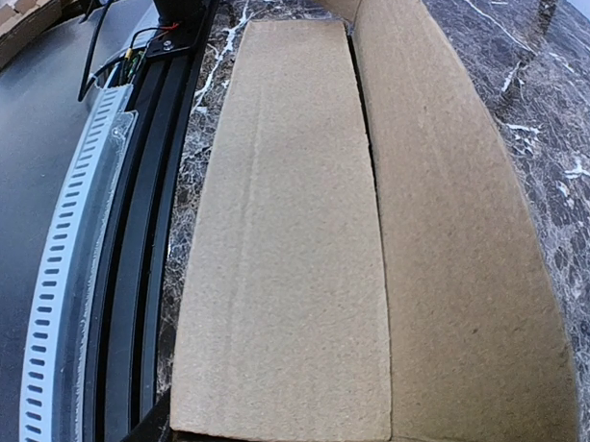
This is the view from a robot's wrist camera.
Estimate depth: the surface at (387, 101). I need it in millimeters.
97 millimeters
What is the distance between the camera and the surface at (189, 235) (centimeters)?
22.8 centimeters
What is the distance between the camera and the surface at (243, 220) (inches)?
3.3 inches
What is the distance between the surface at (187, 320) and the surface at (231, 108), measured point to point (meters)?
0.072 meters
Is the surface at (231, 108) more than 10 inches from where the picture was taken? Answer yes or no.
no
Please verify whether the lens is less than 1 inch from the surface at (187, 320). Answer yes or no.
no
